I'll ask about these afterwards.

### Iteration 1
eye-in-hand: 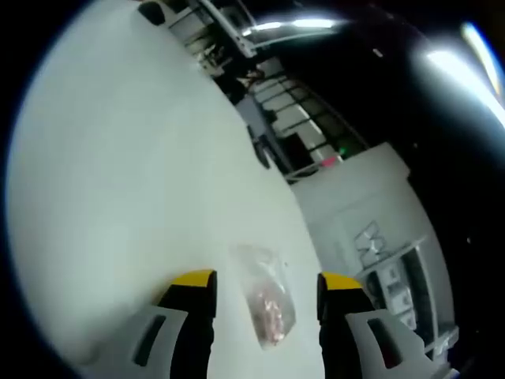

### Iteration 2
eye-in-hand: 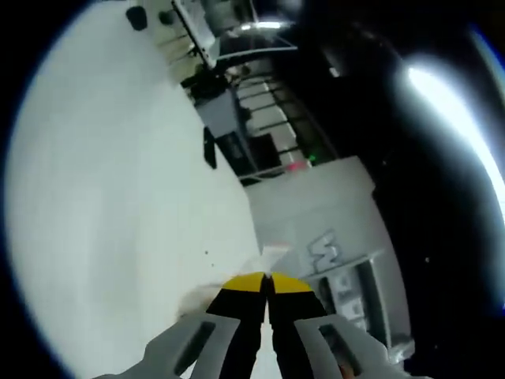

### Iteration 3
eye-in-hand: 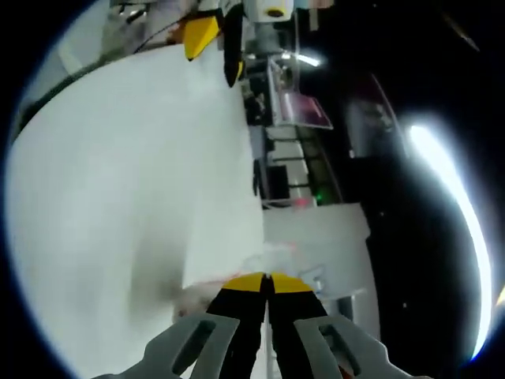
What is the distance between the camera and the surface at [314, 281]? about 245.4 cm
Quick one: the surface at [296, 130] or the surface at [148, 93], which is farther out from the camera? the surface at [296, 130]
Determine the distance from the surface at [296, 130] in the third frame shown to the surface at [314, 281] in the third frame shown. about 462.3 cm
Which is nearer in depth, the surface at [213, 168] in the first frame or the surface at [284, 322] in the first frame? the surface at [284, 322] in the first frame
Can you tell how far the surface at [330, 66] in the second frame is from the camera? about 32.4 cm
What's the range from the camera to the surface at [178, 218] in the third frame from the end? about 12.0 cm
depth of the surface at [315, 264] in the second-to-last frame about 233.1 cm
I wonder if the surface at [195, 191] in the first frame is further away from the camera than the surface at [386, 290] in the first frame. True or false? false
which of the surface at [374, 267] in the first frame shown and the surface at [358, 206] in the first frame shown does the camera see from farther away the surface at [358, 206] in the first frame shown
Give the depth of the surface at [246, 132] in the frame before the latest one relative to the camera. about 236.7 cm
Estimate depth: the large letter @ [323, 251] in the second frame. about 237.8 cm
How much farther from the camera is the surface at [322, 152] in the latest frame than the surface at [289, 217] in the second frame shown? 165.7 cm
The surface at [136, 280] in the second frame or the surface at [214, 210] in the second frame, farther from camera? the surface at [214, 210] in the second frame
